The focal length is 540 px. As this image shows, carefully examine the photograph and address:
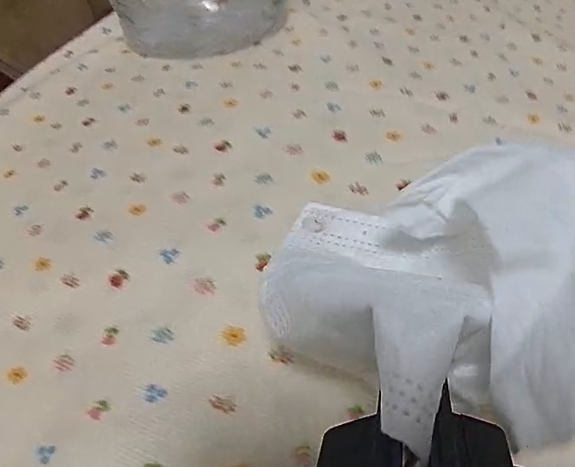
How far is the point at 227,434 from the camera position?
0.152m

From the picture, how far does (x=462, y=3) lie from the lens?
0.396 meters

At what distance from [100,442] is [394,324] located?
0.103m

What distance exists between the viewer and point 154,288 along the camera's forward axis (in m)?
0.195

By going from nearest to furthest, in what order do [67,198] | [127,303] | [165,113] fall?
[127,303] < [67,198] < [165,113]

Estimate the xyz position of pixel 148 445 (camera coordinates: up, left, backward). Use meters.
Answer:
(-0.062, 0.044, -0.150)

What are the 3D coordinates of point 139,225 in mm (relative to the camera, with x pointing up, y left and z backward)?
(4, 62, -219)

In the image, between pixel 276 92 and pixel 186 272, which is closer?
pixel 186 272

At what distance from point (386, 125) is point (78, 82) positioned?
7.84 inches

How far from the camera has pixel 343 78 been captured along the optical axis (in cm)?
29.9

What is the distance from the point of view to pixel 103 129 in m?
0.277

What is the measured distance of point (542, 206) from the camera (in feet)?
0.389

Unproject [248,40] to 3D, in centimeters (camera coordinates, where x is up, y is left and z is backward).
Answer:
(12.5, 2.9, -33.7)

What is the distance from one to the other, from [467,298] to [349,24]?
0.297 m

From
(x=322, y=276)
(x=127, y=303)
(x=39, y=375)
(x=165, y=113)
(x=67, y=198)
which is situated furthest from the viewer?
(x=165, y=113)

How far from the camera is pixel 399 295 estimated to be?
11.7cm

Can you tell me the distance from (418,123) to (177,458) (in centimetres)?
19.6

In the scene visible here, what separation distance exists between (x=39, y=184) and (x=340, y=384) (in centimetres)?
17.7

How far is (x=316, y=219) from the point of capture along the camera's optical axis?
0.166 metres

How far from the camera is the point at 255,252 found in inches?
8.06

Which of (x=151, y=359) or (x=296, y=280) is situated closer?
(x=296, y=280)

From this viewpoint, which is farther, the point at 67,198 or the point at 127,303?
the point at 67,198
